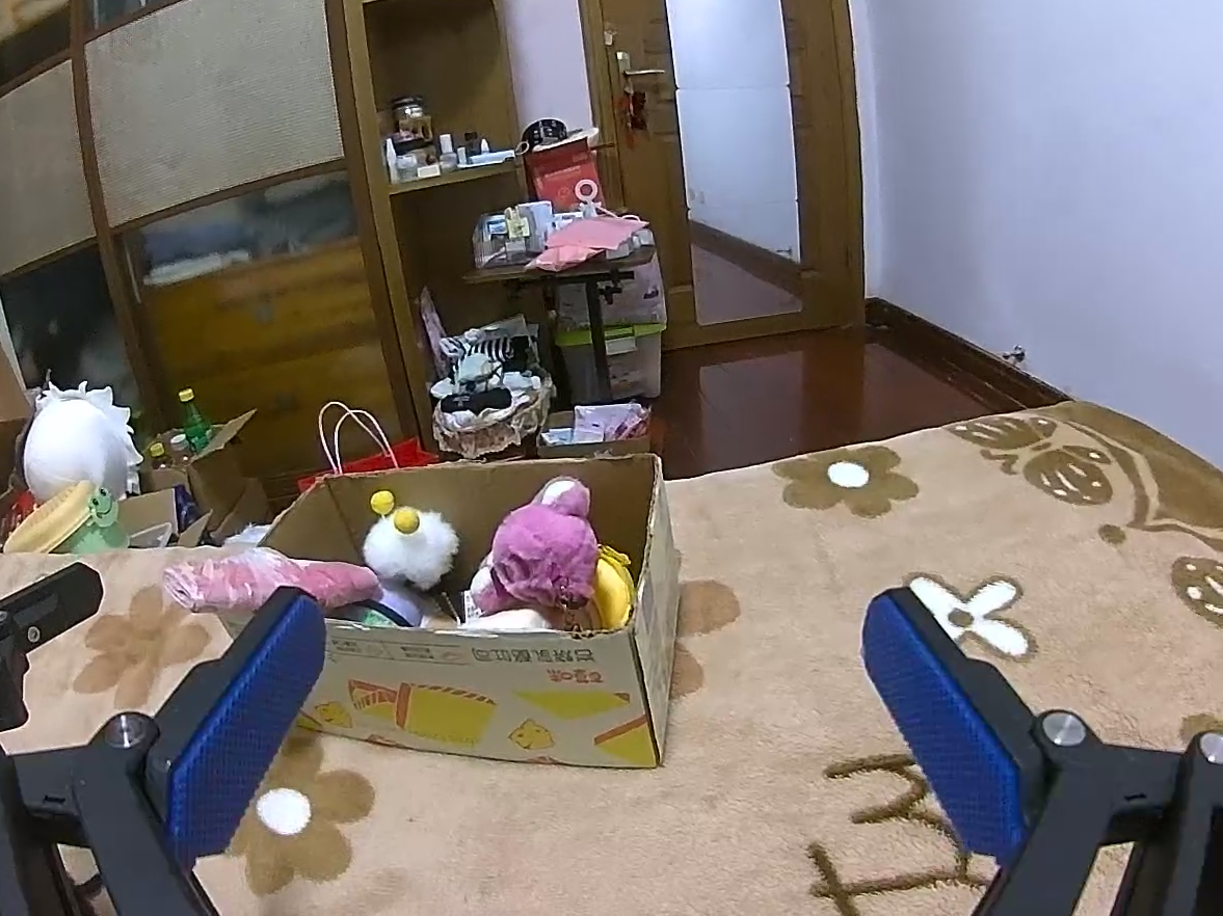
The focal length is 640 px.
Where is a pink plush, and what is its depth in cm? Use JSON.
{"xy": [542, 560], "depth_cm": 27.9}
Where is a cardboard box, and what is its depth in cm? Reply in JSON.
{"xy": [490, 696], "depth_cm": 28.6}
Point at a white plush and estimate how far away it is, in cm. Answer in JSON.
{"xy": [80, 437], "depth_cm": 81.4}
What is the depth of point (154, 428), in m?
1.377
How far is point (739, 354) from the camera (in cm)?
213.8
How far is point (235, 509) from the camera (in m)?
1.149
